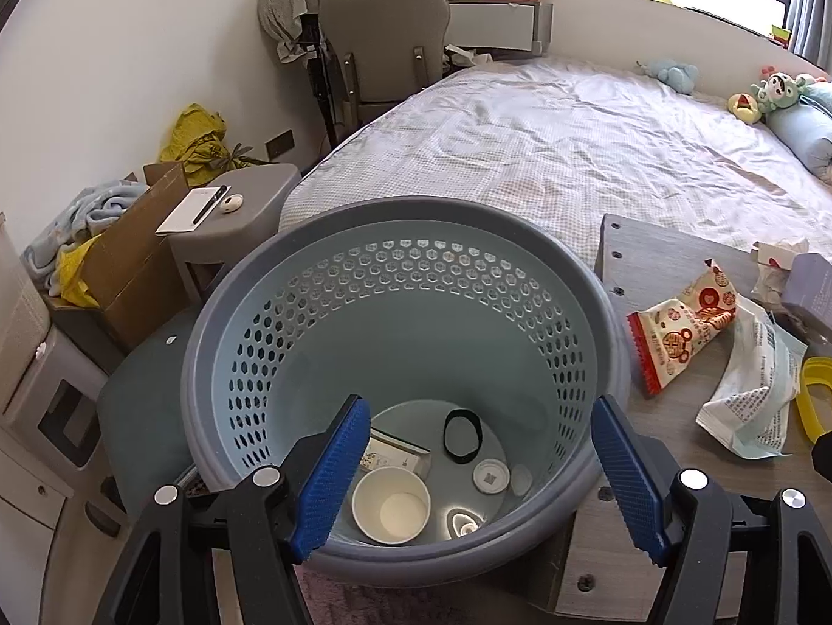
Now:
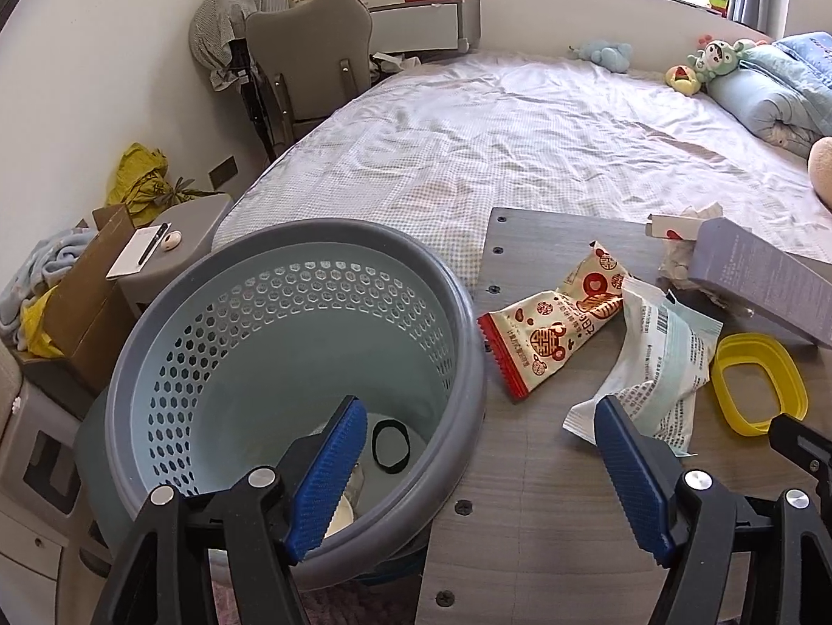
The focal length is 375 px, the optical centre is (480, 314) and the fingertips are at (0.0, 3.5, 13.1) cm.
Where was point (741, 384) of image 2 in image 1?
[817, 402]
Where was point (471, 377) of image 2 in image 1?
[621, 370]
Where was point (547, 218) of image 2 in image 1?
[653, 230]
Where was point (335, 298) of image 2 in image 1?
[440, 280]
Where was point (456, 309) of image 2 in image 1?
[601, 304]
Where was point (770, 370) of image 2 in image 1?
out of view
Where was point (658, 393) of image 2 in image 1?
[771, 398]
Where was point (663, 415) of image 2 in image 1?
[769, 419]
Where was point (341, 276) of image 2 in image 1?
[454, 259]
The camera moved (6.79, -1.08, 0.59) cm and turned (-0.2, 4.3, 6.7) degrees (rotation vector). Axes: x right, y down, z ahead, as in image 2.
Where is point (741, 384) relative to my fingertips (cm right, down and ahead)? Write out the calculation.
Same point in image 1: (817, 402)
Lens distortion: too large to triangulate
Estimated depth ≈ 20.0 cm
Right of the camera ≈ 17.3 cm
Down from the camera ≈ 4.6 cm
Offset = (right, down, depth) − fingertips = (17.3, 4.6, 20.0) − (0.0, 3.5, 13.1) = (17.3, 1.1, 6.9) cm
Would the fingertips close on that exact spot? no
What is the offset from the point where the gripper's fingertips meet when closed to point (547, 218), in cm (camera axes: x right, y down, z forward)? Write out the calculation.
Same point in image 1: (653, 230)
Lens distortion: too large to triangulate
Estimated depth ≈ 31.5 cm
Right of the camera ≈ 5.9 cm
Down from the camera ≈ -8.4 cm
Offset = (right, down, depth) − fingertips = (5.9, -8.4, 31.5) − (0.0, 3.5, 13.1) = (5.9, -11.9, 18.4) cm
Would the fingertips close on that exact spot? no
